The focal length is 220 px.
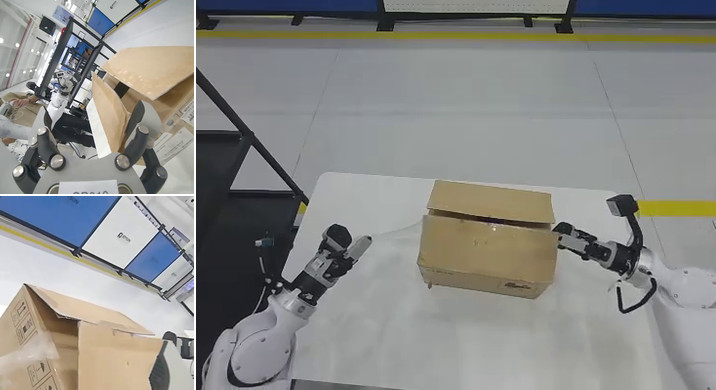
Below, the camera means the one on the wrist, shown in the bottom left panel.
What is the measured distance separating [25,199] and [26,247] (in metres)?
0.499

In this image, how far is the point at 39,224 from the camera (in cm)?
281.6

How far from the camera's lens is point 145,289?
549.2cm

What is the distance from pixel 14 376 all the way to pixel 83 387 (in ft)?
0.437

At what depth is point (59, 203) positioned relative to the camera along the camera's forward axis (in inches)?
109.35

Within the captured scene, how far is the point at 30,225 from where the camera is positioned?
273.6cm

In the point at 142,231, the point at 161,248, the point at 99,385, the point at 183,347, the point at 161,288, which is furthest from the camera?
the point at 161,288

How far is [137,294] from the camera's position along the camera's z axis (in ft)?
15.120

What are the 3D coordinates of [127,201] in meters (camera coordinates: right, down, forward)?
(0.414, -1.277, 3.421)

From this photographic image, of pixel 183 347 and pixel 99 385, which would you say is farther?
pixel 183 347

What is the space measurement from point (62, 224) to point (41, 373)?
2965 millimetres

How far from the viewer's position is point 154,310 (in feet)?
15.431

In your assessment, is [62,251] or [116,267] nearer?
[62,251]

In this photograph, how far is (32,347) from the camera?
0.309 meters

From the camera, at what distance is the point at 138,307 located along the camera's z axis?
4.028 metres

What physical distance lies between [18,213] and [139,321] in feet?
7.574

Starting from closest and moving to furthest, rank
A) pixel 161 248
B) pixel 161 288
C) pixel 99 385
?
pixel 99 385 < pixel 161 248 < pixel 161 288

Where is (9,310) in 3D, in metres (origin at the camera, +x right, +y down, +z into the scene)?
(-0.159, 0.029, 0.377)

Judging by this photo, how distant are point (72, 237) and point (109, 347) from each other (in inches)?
122.25

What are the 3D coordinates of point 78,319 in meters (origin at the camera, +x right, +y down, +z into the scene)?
(-0.027, 0.038, 0.321)

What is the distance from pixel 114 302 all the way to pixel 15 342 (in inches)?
119.91

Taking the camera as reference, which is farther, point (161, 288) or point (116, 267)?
point (161, 288)

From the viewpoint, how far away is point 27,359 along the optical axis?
0.308m
